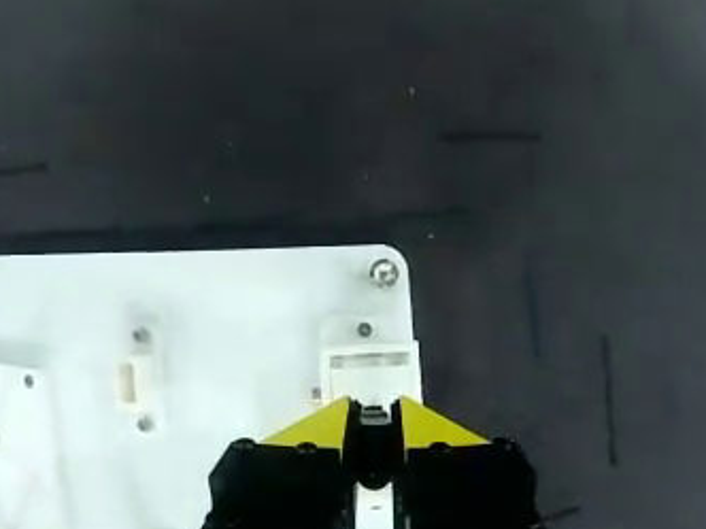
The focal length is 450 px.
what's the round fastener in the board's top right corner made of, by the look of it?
Shiny metal, probably steel
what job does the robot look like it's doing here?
It seems to be working at a white fixture near the board's corner, possibly plugging in or removing a part.
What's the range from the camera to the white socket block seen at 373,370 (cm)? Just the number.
12.7
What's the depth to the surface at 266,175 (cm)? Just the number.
16.3
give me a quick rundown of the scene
A black gripper with yellow triangular tips reaches in from the bottom, over the right side of a white board. The board has white fixtures and several screws on it, and it sits on a dark surface with a few black marks and pale specks.
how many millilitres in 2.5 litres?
2500 ml
